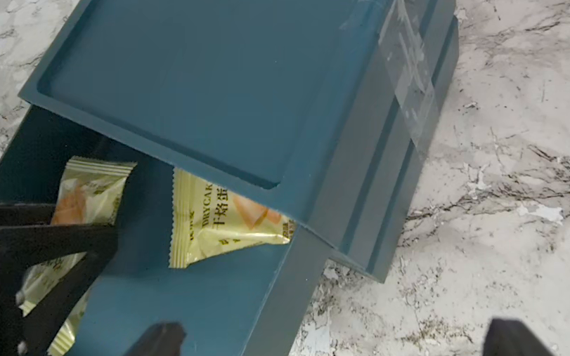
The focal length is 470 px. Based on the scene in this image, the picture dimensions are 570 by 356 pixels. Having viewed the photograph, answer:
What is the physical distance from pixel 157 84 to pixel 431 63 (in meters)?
0.186

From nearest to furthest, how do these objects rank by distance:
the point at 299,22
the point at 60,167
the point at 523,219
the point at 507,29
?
the point at 299,22, the point at 60,167, the point at 523,219, the point at 507,29

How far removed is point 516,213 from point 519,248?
2.5cm

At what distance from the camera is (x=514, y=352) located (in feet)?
0.293

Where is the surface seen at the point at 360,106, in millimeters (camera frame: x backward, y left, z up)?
(-215, -35, 32)

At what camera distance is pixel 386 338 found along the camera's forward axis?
15.11 inches

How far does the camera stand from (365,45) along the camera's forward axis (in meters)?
0.207

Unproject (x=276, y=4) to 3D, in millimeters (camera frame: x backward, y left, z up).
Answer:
(-231, 4, 83)

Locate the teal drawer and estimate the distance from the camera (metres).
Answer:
[263, 324], 0.216 metres

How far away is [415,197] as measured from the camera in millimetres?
403

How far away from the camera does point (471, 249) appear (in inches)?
14.87

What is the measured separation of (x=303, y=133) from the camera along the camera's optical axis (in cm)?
20.3

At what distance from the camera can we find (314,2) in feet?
0.732

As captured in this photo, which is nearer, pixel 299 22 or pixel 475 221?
pixel 299 22

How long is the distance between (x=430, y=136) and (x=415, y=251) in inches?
3.48

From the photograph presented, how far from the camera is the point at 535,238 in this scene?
1.191ft

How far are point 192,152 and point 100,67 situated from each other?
3.25 inches
